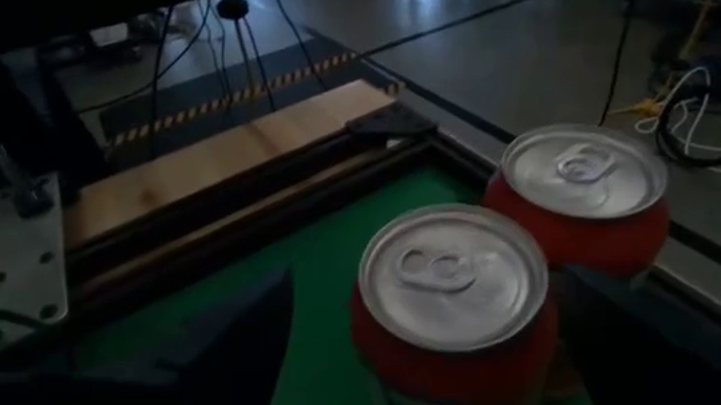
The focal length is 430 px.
Q: what is distance of the point at x=280, y=86 to the camera
In metres, please.
A: 2.47
Q: how far away is the point at x=34, y=365 from the point at x=178, y=40
In metres, please.
A: 3.31
Q: What distance is the point at x=622, y=155 from the camera at (metres)?
A: 0.16
Q: Please estimate how far the point at x=205, y=285 lies from the point at x=280, y=86. In metres, please.
A: 2.31
Q: I'd like the distance from the camera to the point at x=178, y=40. In metres, please.
A: 3.13
Q: what depth is the point at x=205, y=285 at
In metres, please.
A: 0.31
